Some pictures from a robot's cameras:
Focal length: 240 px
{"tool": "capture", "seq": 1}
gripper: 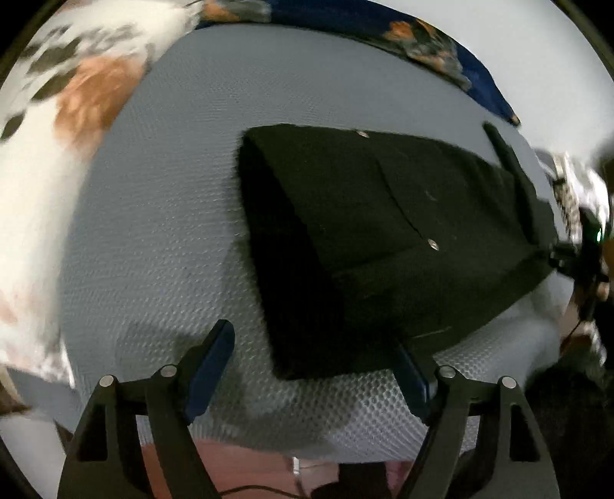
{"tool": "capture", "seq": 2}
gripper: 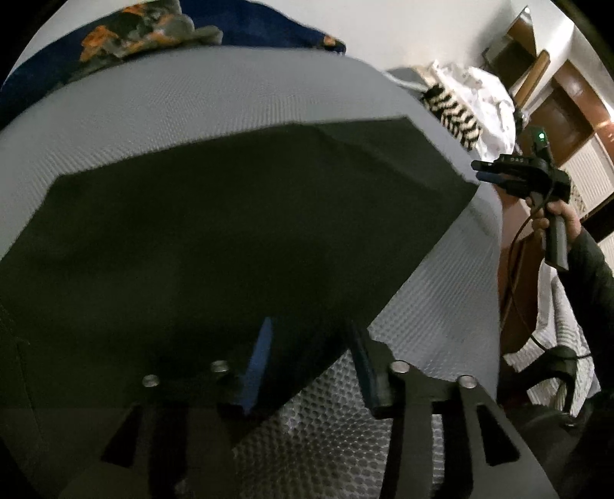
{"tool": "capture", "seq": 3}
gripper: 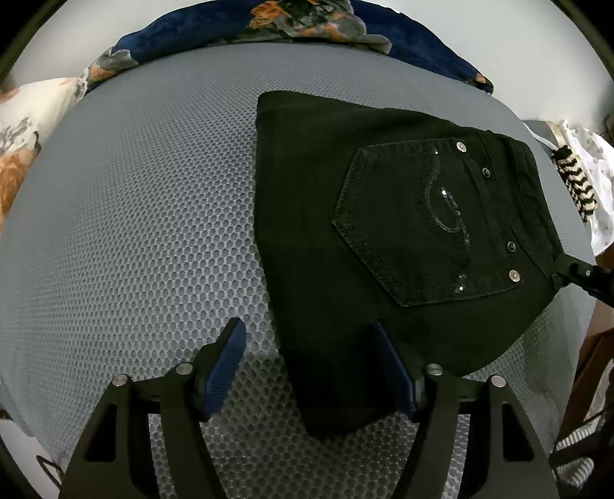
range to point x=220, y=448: 9.0 centimetres
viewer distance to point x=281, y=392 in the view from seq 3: 10.8 centimetres
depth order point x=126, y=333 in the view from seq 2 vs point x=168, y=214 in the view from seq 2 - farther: point x=168, y=214 in the view from seq 2
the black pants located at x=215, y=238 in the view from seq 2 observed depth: 15.0 centimetres
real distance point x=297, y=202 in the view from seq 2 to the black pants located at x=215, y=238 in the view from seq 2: 7.2 centimetres
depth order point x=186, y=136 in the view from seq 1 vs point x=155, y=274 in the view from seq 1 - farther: point x=186, y=136 in the view from seq 1
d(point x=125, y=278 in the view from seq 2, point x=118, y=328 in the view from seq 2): 3.3 centimetres
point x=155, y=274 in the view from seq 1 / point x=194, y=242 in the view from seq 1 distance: 4.5 centimetres
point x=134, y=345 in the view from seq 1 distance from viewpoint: 14.7 centimetres
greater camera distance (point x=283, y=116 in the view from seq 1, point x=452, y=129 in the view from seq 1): point x=452, y=129 in the view from seq 1
